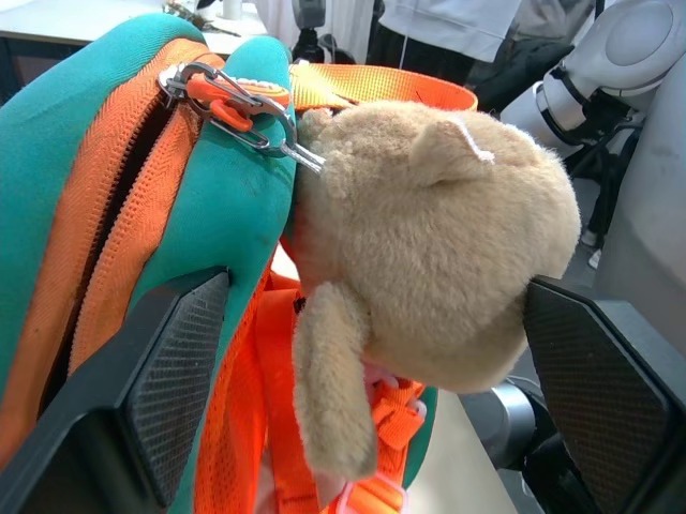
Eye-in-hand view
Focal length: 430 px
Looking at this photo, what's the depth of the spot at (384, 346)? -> 10.8 centimetres
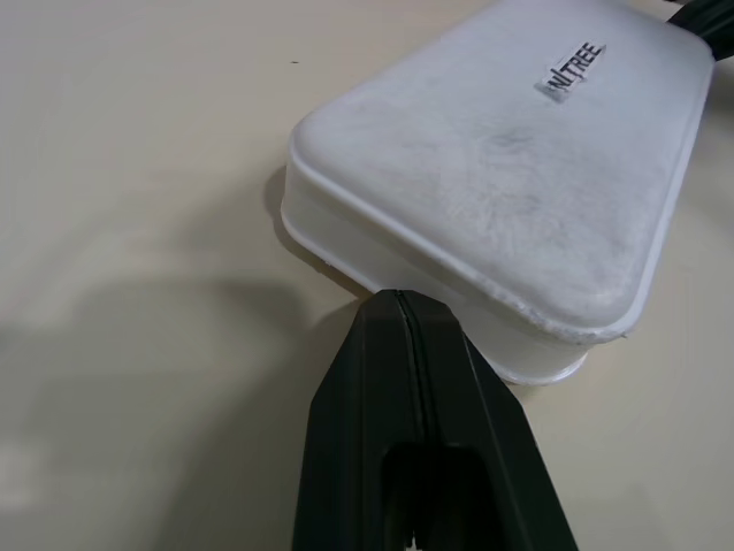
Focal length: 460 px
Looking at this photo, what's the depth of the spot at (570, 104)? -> 12.7 centimetres
